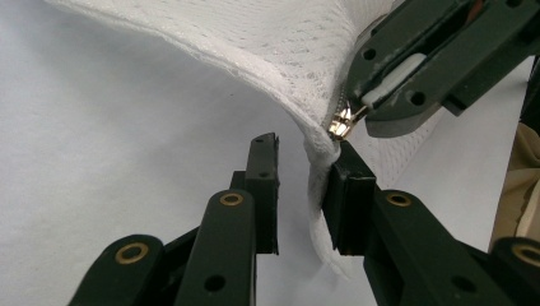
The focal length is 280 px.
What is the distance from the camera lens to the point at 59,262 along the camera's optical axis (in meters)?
0.097

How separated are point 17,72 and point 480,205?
0.268 metres

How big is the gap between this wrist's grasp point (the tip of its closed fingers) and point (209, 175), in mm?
41

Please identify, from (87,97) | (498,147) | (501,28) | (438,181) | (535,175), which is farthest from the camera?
(535,175)

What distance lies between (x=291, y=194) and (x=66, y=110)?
10.5 centimetres

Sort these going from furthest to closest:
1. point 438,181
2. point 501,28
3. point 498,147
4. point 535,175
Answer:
point 535,175 > point 498,147 > point 438,181 > point 501,28

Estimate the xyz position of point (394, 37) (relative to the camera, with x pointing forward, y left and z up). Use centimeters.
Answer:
(7.3, -3.3, 3.1)

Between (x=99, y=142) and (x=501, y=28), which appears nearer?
(x=501, y=28)

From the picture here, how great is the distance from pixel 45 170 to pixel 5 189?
0.013m

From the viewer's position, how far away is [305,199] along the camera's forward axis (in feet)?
0.457

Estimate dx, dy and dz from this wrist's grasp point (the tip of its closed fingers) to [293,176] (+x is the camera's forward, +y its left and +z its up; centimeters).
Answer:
(3.0, -0.2, -1.0)

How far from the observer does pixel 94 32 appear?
5.06 inches

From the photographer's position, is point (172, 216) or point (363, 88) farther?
point (172, 216)

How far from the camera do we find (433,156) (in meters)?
0.186

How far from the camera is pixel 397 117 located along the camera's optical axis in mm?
68

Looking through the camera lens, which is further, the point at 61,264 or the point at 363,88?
the point at 61,264

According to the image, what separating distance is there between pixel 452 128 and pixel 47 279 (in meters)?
0.246

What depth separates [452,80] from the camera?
6.4cm

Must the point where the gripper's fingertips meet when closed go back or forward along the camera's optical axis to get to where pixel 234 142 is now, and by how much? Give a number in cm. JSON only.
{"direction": "forward", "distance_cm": 2.4}

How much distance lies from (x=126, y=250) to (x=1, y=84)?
0.335 feet

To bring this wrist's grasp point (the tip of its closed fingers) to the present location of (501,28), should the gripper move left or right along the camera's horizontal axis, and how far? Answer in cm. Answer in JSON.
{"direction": "right", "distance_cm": 4.1}

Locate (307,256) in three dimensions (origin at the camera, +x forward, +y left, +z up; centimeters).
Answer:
(13.1, -1.8, -4.9)

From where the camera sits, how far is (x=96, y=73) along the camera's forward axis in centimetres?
12.3

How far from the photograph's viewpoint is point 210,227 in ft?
0.200

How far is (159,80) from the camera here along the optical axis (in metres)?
0.132

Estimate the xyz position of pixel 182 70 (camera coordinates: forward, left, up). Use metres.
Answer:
(0.137, 0.044, 0.041)
